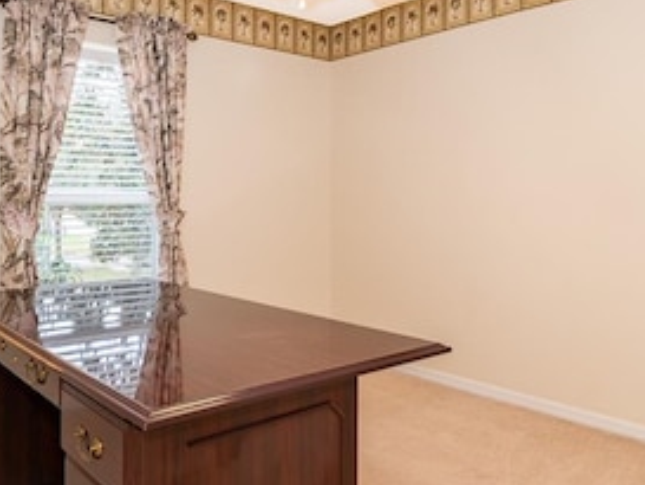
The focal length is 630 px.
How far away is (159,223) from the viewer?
3983mm

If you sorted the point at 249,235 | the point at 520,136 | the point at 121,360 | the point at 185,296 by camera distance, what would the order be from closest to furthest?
the point at 121,360, the point at 185,296, the point at 520,136, the point at 249,235

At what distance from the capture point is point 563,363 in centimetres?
365

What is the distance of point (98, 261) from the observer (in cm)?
382

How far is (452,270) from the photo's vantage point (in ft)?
13.8

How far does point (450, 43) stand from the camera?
4.11 meters

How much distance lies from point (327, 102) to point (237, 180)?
1.05m

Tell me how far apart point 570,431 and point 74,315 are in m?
2.62

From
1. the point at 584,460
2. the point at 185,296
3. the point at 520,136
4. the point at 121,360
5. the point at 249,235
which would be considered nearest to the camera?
the point at 121,360

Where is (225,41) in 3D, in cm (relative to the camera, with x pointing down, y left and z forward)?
(-141, 68, 430)

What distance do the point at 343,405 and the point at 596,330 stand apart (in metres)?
2.24

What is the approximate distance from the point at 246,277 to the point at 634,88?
107 inches

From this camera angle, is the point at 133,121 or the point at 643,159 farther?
the point at 133,121

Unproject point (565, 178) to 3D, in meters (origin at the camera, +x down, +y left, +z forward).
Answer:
(-0.37, -1.36, 3.57)

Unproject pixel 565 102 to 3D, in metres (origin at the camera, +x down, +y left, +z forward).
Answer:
(-0.79, -1.36, 3.54)

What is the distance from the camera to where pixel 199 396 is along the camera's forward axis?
1.36 m

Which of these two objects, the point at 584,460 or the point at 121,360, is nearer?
the point at 121,360

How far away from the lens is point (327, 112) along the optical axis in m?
4.96

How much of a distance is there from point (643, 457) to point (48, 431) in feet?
8.82

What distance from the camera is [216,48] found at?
167 inches

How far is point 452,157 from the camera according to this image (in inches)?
163

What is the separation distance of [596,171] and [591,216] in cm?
24
